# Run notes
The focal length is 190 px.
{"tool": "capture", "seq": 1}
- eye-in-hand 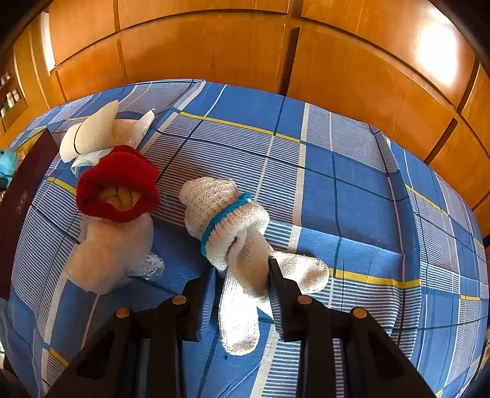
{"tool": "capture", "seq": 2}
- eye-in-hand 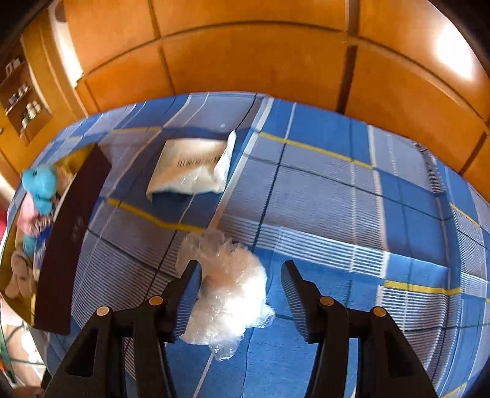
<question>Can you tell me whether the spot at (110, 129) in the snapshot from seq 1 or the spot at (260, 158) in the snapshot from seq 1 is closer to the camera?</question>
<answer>the spot at (110, 129) in the snapshot from seq 1</answer>
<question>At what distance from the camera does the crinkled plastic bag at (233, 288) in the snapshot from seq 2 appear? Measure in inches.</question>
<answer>4.3 in</answer>
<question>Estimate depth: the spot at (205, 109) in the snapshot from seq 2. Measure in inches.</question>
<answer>11.7 in</answer>
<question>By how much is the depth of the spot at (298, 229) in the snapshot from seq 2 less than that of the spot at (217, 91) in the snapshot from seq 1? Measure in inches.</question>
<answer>3.2 in</answer>
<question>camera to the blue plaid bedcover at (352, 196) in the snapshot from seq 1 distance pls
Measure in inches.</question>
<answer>7.1 in</answer>
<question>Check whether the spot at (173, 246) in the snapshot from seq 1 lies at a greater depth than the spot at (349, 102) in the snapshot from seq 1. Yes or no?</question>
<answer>no</answer>
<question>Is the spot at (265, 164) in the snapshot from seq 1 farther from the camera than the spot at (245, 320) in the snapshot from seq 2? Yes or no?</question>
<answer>yes</answer>
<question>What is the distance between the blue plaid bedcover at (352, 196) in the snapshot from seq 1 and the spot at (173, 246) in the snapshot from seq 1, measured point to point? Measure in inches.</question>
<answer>7.2 in</answer>
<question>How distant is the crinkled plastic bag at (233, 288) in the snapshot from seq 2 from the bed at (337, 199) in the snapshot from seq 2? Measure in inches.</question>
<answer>5.7 in</answer>
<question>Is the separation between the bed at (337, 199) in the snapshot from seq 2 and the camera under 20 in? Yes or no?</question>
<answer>yes</answer>
